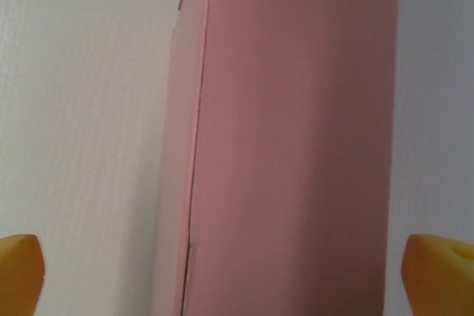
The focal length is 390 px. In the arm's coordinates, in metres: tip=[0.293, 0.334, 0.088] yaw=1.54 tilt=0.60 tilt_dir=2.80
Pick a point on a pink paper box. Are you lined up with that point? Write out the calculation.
Pink paper box: at (277, 157)
Going straight down, the gripper lands at: (227, 250)
Gap right in the image ~ 0.003 m
Gap up in the image ~ 0.023 m
Image right, in the arm's axes = (cos(yaw), sin(yaw)) = (cos(1.54), sin(1.54)) = (0.031, 1.000)
Image up, in the arm's axes = (-sin(yaw), cos(yaw)) = (-1.000, 0.031)
Move = gap right * image right + gap up * image up = 0.003 * (0.031, 1.000) + 0.023 * (-1.000, 0.031) = (-0.023, 0.004) m
New position = tip + move = (0.293, 0.334) + (-0.023, 0.004) = (0.270, 0.338) m
Length of the move = sqrt((-0.023)**2 + 0.004**2) = 0.023 m
Lined up (within 0.02 m)? 0.023 >= 0.02, so no
